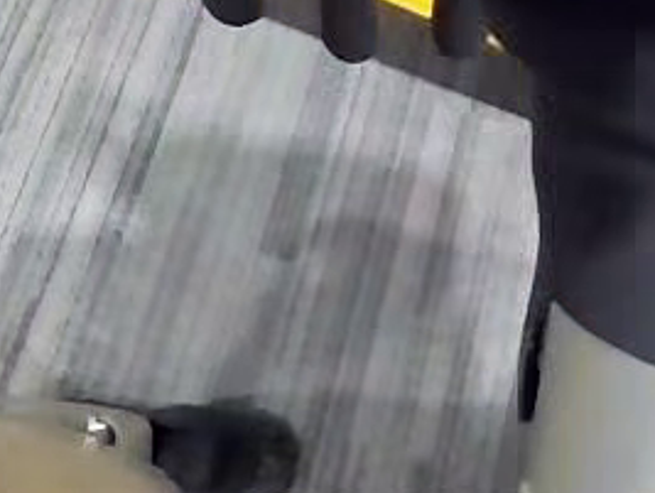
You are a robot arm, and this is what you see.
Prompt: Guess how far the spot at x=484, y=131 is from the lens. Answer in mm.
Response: 634mm

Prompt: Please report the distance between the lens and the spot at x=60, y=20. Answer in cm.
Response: 61.5cm

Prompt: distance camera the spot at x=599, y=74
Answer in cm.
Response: 6.5cm

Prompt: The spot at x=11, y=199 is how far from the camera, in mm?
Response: 599mm

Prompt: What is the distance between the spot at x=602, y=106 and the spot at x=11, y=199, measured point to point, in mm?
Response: 587mm

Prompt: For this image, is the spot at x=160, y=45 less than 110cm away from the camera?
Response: Yep

